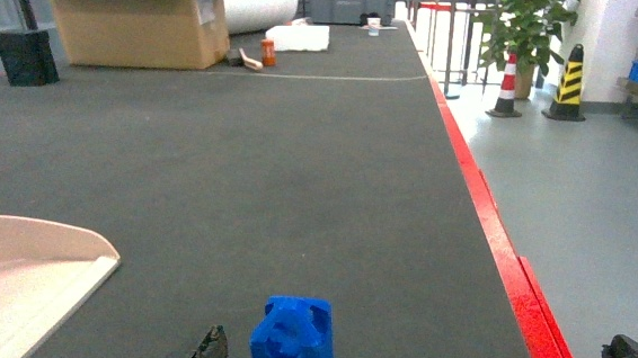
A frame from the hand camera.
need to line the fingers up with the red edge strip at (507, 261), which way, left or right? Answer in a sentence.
Compared with the jaws, the red edge strip at (507, 261) is off to the right.
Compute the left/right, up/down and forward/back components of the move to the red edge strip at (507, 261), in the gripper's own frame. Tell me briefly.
You'd move 14.8 cm right, 22.7 cm down and 35.6 cm forward.
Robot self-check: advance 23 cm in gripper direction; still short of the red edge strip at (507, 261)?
Yes.
